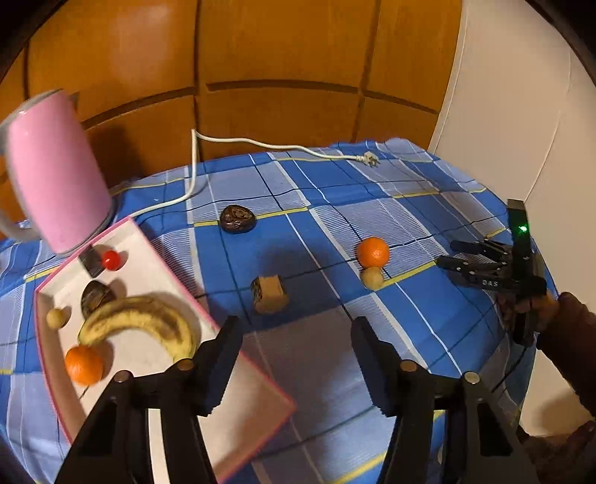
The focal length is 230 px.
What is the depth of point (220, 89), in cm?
33.4
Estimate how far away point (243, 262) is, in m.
0.25
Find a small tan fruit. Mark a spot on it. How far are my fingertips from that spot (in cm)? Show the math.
Where the fingertips would meet: at (295, 319), depth ≈ 13.1 cm
Small tan fruit: at (371, 277), depth ≈ 23.4 cm
Ahead = object depth − fingertip depth = 23.4 − 13.1 = 10.3 cm
Right of the fingertips ≈ 8.1 cm
Down from the fingertips ≈ -1.5 cm
Straight-line distance = √(ahead² + right² + down²) = √(10.3² + 8.1² + (-1.5)²) = 13.2 cm
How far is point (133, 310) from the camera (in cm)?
15.4
